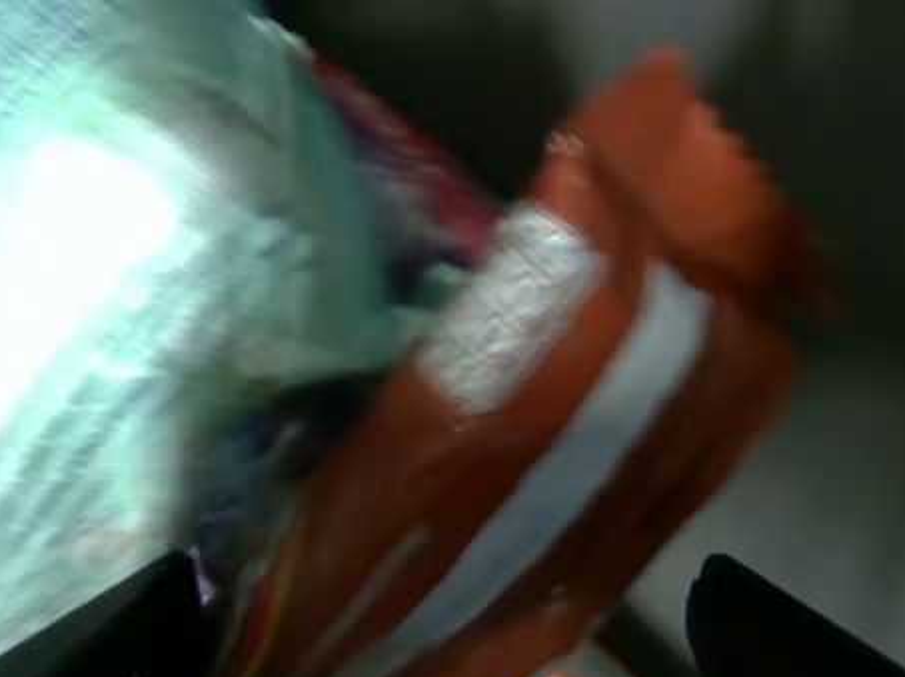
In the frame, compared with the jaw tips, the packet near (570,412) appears higher.
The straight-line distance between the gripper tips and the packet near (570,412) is 4 cm.
